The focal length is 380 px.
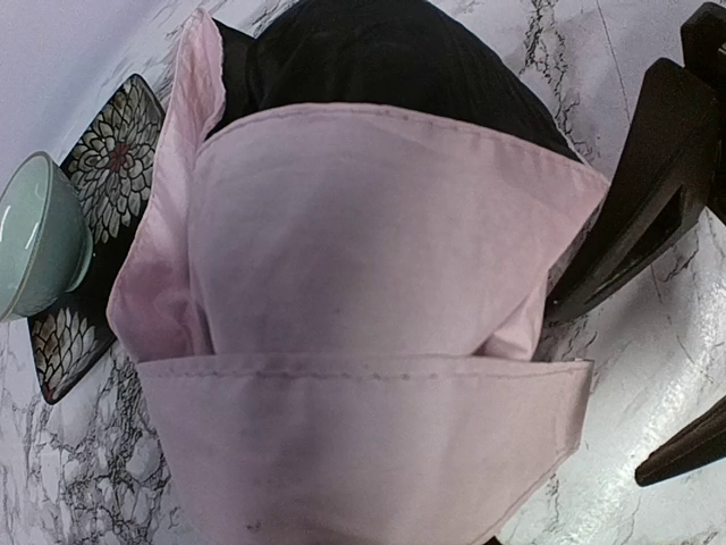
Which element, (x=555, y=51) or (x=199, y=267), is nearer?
(x=199, y=267)

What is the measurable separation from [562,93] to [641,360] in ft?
0.43

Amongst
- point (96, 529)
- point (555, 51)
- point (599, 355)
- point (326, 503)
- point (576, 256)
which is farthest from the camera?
point (96, 529)

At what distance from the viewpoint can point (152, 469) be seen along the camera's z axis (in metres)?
0.18

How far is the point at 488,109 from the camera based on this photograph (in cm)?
6.3

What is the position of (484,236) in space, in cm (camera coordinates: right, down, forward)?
(1.6, -0.6, 5.3)

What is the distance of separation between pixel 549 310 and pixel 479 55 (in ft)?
0.22

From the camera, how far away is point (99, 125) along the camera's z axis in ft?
0.80

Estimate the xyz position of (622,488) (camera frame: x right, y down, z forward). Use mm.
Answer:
(103, 86, 118)

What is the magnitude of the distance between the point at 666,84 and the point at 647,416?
125mm

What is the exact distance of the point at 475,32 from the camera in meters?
0.18

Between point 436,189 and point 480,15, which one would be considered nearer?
point 436,189

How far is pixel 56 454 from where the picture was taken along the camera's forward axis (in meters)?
0.22

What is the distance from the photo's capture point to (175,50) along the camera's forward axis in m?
0.27

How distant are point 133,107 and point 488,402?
1.029ft

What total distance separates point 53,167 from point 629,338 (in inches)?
12.60

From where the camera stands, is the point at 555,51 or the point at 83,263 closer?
the point at 555,51

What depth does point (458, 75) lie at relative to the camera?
6.1 cm

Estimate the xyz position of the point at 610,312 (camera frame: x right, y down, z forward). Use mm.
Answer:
(99, 13, 136)

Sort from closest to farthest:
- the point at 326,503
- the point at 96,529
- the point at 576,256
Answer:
the point at 326,503 → the point at 576,256 → the point at 96,529

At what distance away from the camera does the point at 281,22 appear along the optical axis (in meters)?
0.06

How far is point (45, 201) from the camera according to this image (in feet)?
0.53

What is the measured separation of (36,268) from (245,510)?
0.21 meters
